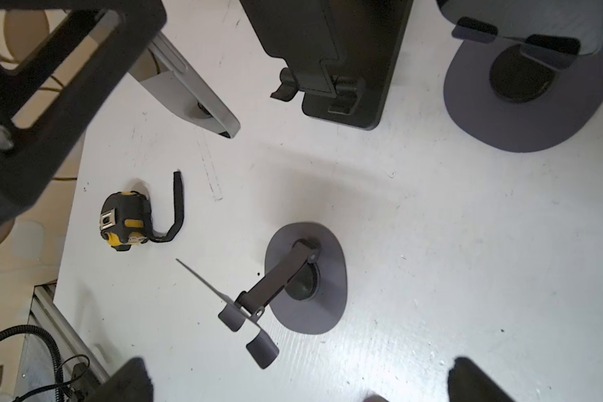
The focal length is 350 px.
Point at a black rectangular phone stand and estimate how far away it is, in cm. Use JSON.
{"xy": [326, 46], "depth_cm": 20.4}
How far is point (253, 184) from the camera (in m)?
0.329
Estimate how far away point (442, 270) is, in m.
0.223
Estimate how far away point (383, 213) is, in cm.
24.9
